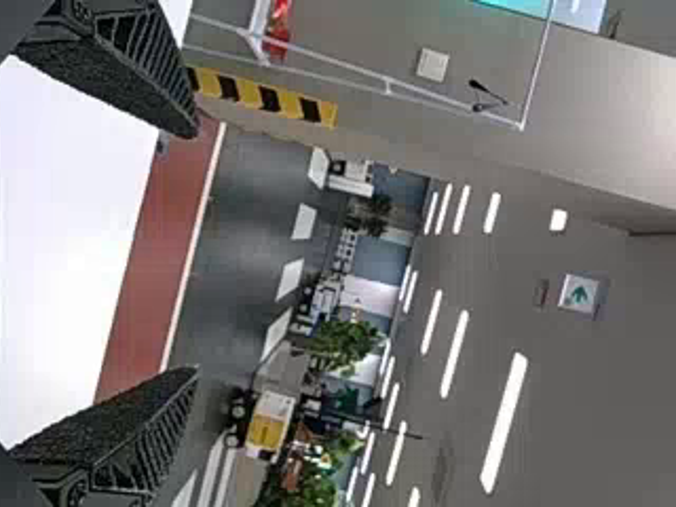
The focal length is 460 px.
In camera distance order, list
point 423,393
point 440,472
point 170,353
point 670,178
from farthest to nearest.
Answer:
1. point 423,393
2. point 440,472
3. point 170,353
4. point 670,178

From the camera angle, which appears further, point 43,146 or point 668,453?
point 668,453

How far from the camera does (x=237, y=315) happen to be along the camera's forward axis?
15.876ft

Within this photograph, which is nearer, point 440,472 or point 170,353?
point 170,353

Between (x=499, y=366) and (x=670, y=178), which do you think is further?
(x=499, y=366)

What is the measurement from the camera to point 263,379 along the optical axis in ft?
21.446

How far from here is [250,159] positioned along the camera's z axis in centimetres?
390.4

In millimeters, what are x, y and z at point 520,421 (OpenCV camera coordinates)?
(1540, 1417, 3720)

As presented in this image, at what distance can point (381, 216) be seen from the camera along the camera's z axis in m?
13.206

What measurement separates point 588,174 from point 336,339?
7750mm

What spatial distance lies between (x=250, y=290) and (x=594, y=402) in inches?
139.69

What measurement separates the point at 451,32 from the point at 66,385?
2.014 m

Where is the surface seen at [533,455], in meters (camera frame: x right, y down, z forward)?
(1.486, 1.538, 3.345)

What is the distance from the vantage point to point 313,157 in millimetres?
6920

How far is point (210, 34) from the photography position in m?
2.029

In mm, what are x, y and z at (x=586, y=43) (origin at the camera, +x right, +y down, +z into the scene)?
(1117, -949, 1947)

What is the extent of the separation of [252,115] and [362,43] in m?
0.678

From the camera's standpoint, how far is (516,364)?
4.038 meters

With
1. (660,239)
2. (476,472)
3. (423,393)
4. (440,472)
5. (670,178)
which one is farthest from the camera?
(423,393)

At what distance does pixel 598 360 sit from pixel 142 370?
285.1 cm

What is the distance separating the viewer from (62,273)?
18.60 inches

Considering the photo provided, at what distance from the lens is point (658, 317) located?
2299 millimetres

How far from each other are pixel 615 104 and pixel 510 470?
3061 millimetres
